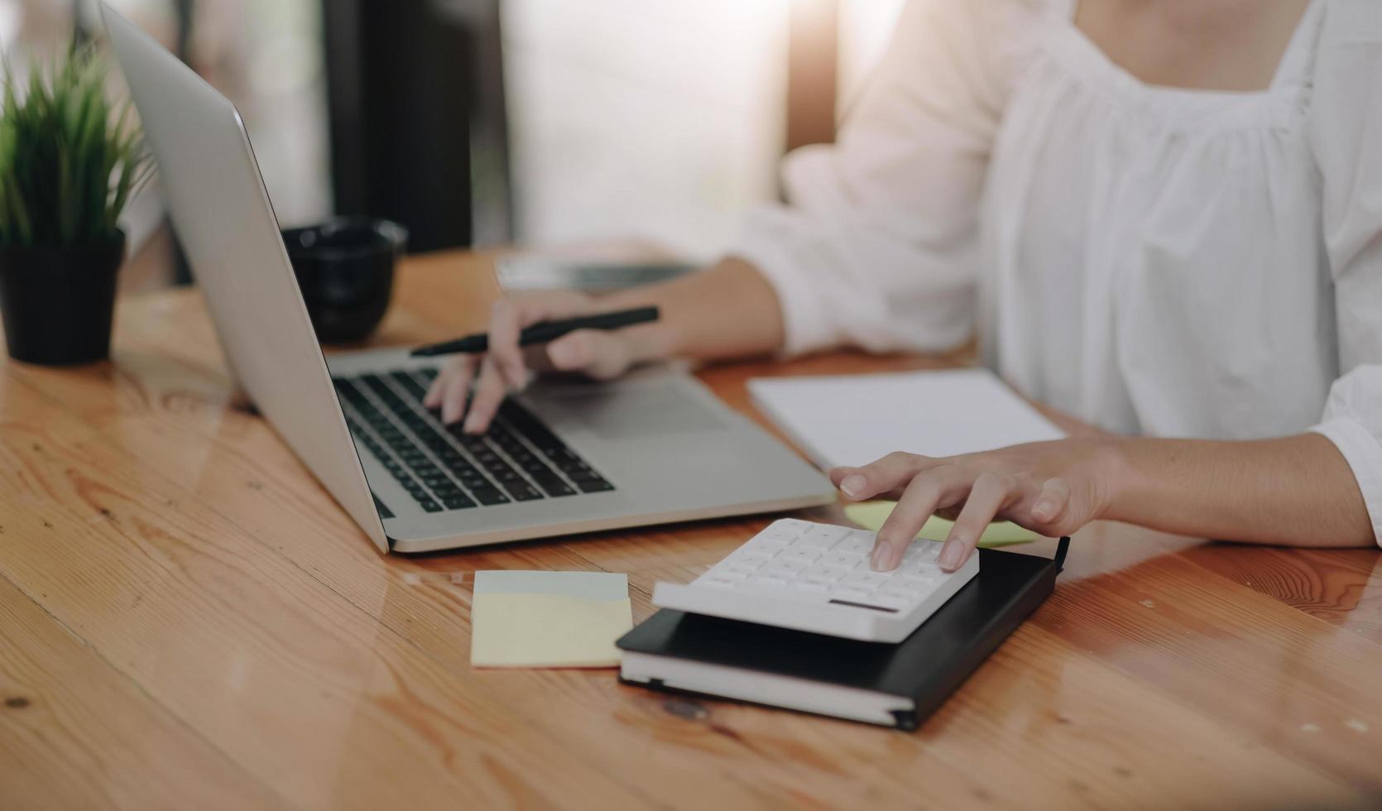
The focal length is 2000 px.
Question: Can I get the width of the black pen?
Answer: about 1.2 centimeters

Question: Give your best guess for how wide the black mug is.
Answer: about 8.3 centimeters

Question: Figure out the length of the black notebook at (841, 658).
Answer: about 18.6 centimeters

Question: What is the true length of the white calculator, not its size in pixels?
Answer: about 13.5 centimeters

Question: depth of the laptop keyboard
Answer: about 108.1 centimeters

